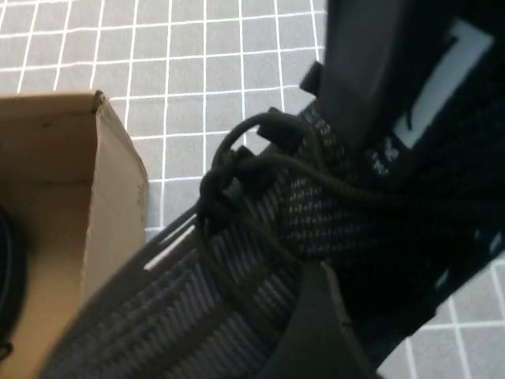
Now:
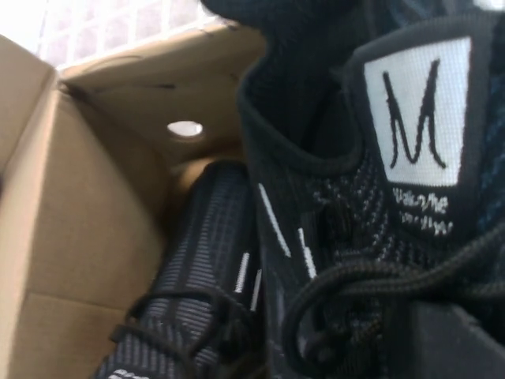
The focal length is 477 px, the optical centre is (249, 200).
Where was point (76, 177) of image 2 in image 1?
out of view
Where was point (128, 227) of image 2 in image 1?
out of view
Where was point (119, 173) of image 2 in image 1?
out of view
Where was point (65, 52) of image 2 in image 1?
out of view
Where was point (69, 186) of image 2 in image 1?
out of view
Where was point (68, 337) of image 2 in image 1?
out of view
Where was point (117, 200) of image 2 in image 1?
out of view
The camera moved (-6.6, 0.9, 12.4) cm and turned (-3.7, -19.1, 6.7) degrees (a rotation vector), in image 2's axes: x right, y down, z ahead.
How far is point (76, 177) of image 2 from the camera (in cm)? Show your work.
Same point in image 1: out of view, so can't triangulate
Depth ≈ 27.8 cm
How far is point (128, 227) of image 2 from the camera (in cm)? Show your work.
Same point in image 1: out of view, so can't triangulate
Depth ≈ 31.1 cm
